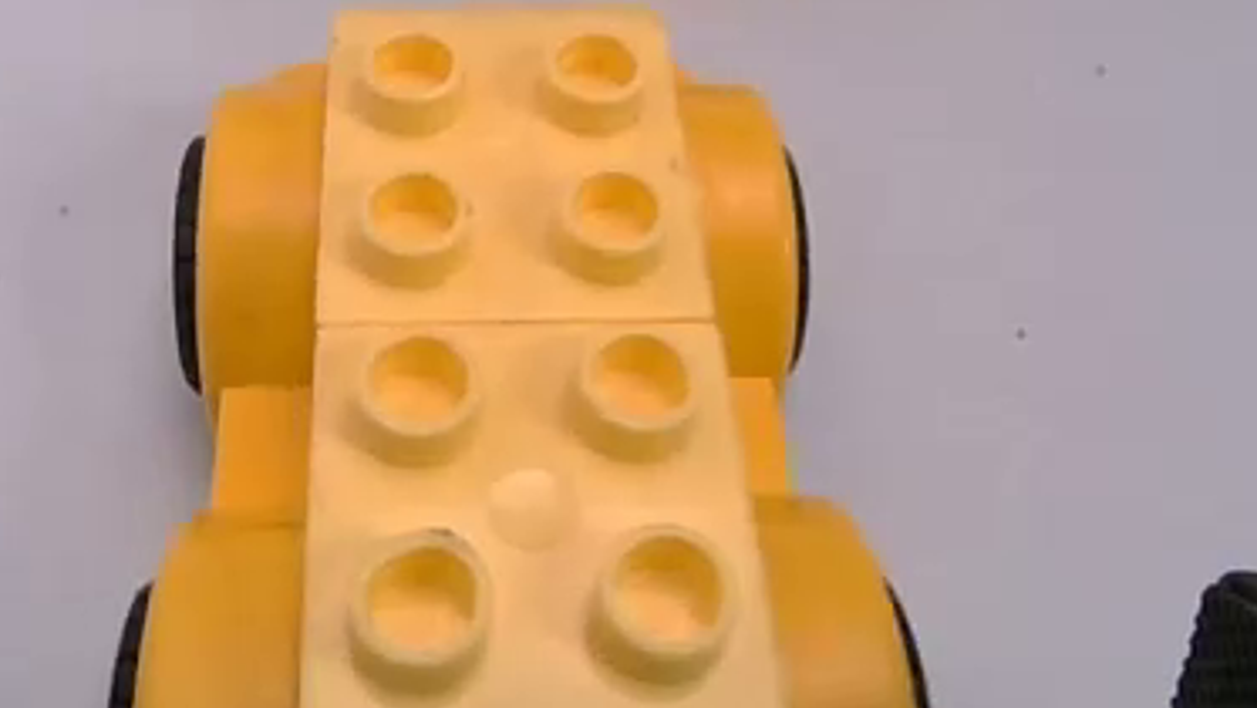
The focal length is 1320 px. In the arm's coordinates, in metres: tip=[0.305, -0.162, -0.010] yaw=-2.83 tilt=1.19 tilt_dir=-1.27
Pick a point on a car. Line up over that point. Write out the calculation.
Car: at (510, 493)
Where the gripper would land: (551, 662)
Offset right in the picture ≈ -0.003 m
Offset up in the picture ≈ 0.008 m
Picture right, in the arm's axes = (cos(yaw), sin(yaw)) = (cos(-2.83), sin(-2.83)) = (-0.952, -0.307)
Picture up, in the arm's axes = (-sin(yaw), cos(yaw)) = (0.307, -0.952)
Move = offset right × picture right + offset up × picture up = -0.003 × (-0.952, -0.307) + 0.008 × (0.307, -0.952) = (0.005, -0.007) m
Target = tip + move = (0.305, -0.162) + (0.005, -0.007) = (0.310, -0.169) m
Length of the move = √(0.005² + (-0.007)²) = 0.009 m
Lined up already (within 0.02 m)? 0.009 < 0.02, so yes
